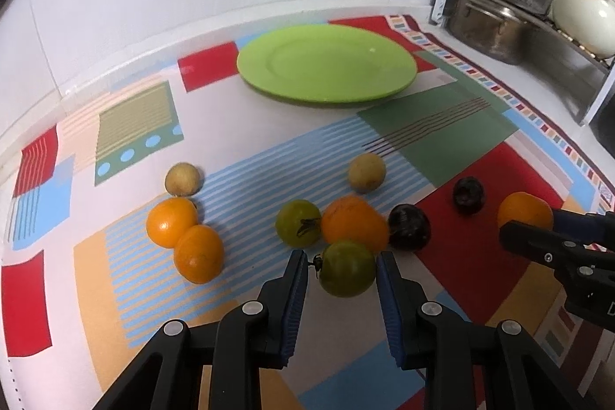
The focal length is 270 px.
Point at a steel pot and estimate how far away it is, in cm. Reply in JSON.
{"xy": [487, 26], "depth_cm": 38.5}
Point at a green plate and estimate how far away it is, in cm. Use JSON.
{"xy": [309, 63], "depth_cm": 29.8}
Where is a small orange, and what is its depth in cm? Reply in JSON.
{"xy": [173, 216], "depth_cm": 13.9}
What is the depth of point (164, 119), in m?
0.23
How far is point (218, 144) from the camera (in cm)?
21.3
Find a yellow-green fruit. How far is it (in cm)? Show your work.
Pixel: (367, 168)
Edges: (367, 152), (367, 192)
Size in the image = 192 - 152 = 40 px
True size ~ 2.8 cm
Distance from the camera = focal length * true size / size in the image = 270 * 2.8 / 40 = 18.9 cm
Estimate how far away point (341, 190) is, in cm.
19.5
